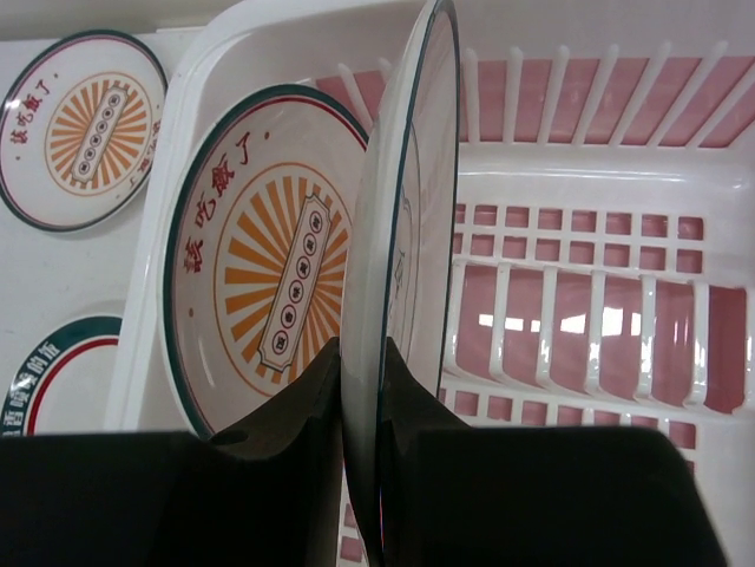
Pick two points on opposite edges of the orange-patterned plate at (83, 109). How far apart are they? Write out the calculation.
Actual span ~ 17.6 cm
Opposite edges: (59, 230), (96, 30)
Span in pixels = sqrt((96 - 59)**2 + (230 - 30)**2) = 203 px
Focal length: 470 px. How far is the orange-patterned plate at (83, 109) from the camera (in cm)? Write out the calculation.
Depth = focal length * actual span / span in pixels = 470 * 17.6 / 203 = 40.7 cm
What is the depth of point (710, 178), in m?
0.27
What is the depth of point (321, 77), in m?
0.23
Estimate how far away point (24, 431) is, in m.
0.36
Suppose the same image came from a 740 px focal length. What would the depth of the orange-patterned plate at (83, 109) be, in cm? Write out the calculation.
Depth = focal length * actual span / span in pixels = 740 * 17.6 / 203 = 64.2 cm
